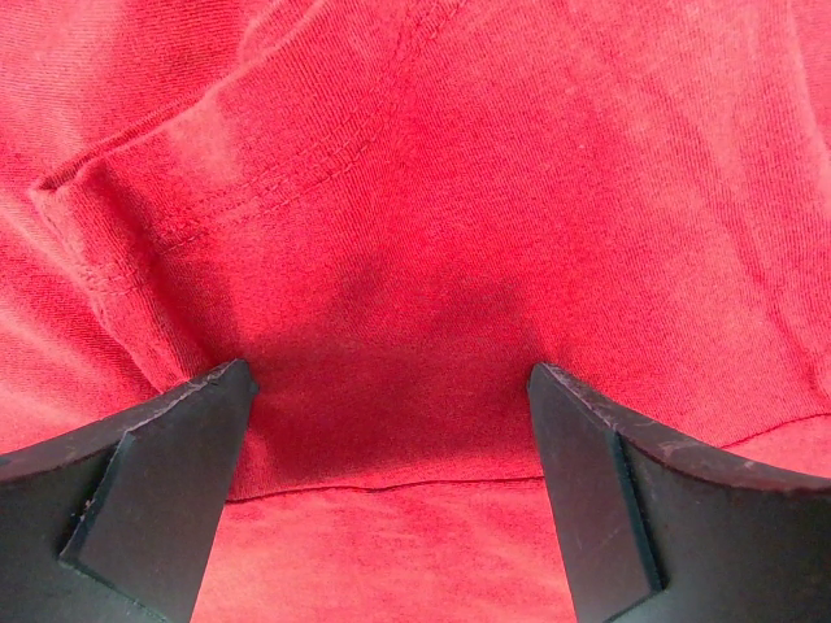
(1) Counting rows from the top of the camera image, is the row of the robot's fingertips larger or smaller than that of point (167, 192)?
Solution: The row number is larger for the robot's fingertips.
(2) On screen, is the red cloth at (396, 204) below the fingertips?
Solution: Nope.
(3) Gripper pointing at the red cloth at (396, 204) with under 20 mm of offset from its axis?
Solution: nope
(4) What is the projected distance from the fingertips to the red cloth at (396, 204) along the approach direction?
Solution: About 17 mm, forward only.
